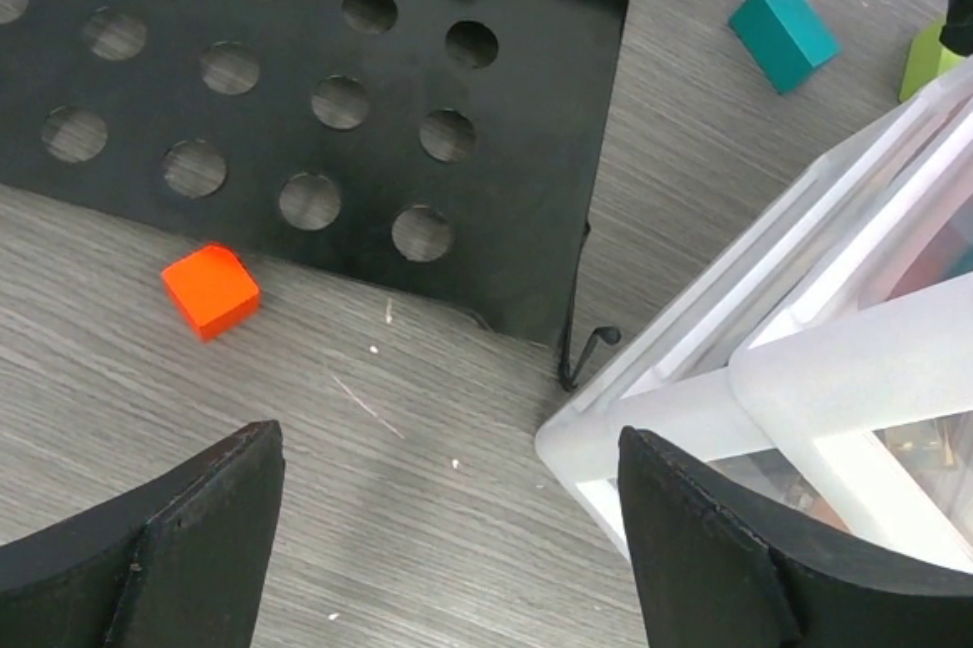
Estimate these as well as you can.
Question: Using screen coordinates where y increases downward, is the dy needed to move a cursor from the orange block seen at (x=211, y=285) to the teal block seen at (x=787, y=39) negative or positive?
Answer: negative

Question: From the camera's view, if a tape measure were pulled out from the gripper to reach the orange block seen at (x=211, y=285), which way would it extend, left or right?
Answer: left

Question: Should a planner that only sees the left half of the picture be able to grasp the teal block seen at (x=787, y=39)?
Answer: no

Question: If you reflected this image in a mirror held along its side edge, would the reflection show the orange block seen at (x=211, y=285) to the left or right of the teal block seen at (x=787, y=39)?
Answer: right

